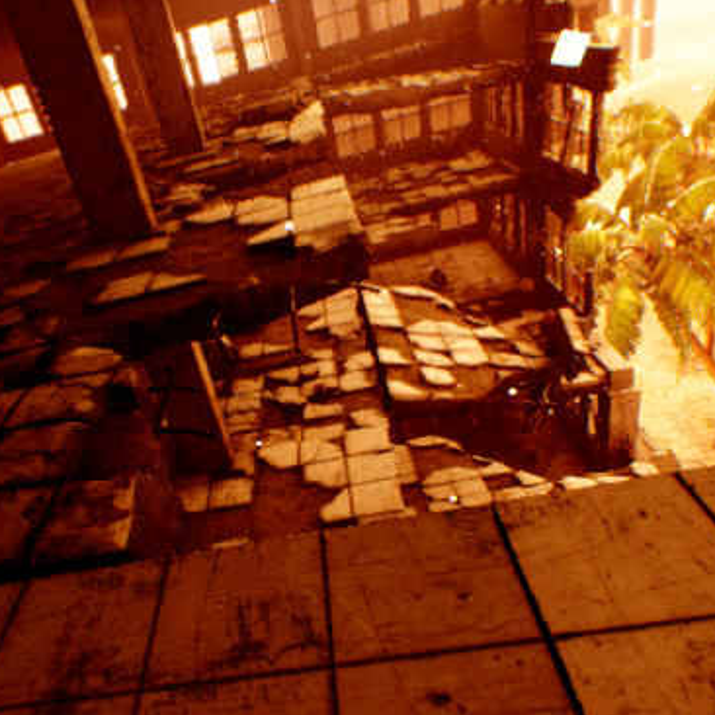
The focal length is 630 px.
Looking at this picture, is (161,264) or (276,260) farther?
(161,264)

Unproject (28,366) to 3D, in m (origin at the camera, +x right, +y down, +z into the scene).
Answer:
(-2.18, 0.05, 3.89)

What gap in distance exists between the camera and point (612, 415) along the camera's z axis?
552 inches

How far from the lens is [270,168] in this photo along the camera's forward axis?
8969mm

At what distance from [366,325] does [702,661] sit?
9.75 m

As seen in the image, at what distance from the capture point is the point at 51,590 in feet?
6.56

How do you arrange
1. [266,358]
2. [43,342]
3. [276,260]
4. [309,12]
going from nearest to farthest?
1. [43,342]
2. [276,260]
3. [266,358]
4. [309,12]

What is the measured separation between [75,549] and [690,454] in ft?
89.6

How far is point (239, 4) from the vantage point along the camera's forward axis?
61.8 feet

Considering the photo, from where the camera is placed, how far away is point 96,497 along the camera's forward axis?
8.07 ft

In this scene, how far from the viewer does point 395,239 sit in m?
14.7

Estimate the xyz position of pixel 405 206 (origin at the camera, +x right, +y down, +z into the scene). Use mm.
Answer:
(1053, -3706, 17032)

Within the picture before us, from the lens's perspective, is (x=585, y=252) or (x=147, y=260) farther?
(x=585, y=252)

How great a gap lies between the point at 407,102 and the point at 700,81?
82.6m

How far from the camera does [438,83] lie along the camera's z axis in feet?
46.0

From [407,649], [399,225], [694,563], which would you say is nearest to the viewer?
[407,649]

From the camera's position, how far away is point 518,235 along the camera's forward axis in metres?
19.4

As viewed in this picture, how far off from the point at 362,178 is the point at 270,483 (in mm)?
15376

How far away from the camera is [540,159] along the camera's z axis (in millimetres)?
16050

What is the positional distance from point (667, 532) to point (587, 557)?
0.24m

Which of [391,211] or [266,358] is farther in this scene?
[391,211]

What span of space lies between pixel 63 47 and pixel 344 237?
3176 mm

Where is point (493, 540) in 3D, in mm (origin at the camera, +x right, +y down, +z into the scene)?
(405, 568, 1947)
